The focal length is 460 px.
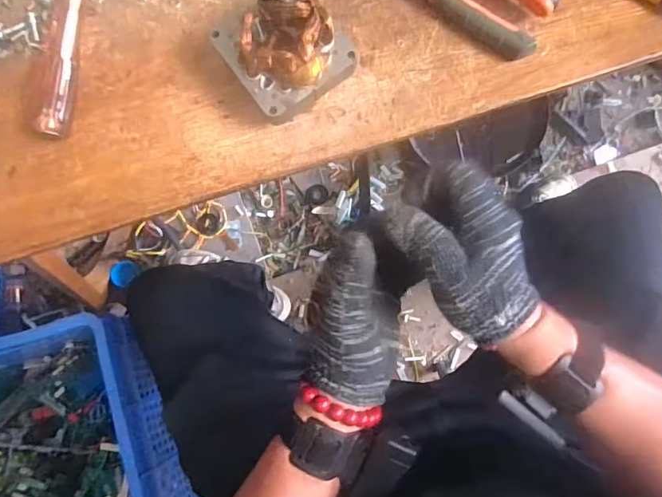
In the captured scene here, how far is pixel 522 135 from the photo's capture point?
1.018m

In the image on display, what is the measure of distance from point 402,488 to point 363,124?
0.880 feet

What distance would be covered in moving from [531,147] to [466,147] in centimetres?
14.3

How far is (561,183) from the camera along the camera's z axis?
966 mm

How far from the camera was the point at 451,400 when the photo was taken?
0.458 m

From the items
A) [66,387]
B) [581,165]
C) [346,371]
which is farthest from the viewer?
[581,165]

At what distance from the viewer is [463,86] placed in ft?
1.176

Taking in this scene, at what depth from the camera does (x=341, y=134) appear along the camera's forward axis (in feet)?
1.194

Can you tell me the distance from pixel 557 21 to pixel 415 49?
0.115 metres

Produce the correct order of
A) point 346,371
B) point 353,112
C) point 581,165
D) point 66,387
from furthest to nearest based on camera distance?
point 581,165 > point 66,387 > point 353,112 > point 346,371

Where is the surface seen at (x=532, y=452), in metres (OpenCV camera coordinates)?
(0.163, 0.164, 0.369)

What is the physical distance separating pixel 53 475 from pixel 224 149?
73.7cm

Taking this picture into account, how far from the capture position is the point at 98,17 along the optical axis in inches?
15.49

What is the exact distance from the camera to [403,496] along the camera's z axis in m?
0.324

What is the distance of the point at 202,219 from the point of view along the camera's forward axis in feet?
3.584

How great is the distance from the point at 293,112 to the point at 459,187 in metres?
0.129

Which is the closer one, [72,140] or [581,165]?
[72,140]

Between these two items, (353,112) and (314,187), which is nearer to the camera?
(353,112)

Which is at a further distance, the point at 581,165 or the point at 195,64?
the point at 581,165

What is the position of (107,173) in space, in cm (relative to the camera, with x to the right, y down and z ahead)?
(-17.6, -6.0, 37.7)

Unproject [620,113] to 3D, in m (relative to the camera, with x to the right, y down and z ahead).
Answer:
(0.698, -0.326, 1.072)

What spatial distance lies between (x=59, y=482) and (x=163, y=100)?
0.729 m

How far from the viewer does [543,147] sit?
1078 millimetres
